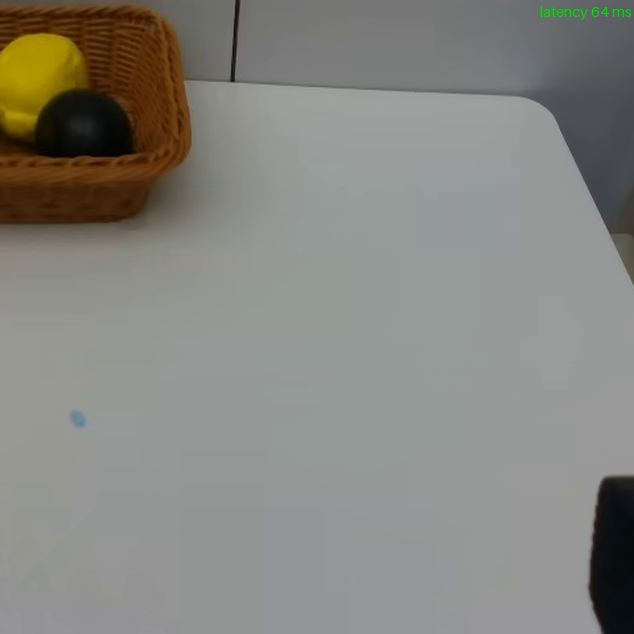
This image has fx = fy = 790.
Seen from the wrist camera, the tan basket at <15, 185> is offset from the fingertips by 0.15 m left.
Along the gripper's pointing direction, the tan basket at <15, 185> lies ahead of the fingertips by 0.38 m.
